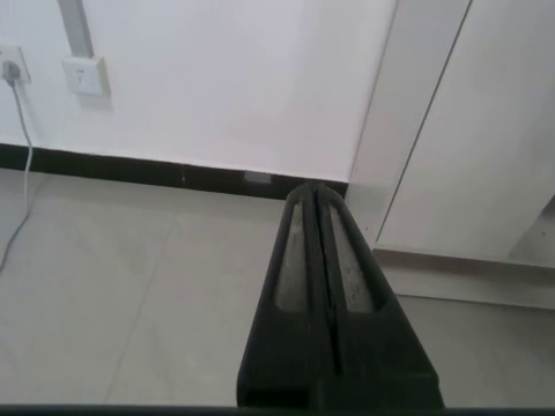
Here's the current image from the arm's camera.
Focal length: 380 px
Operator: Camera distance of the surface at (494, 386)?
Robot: 70.3 centimeters
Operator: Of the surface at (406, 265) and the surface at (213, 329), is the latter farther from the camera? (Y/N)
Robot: N
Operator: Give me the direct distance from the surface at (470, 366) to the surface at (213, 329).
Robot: 50.9 centimeters
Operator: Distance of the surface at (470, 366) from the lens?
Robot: 72.8 centimeters
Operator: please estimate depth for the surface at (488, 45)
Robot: 46.9 centimeters
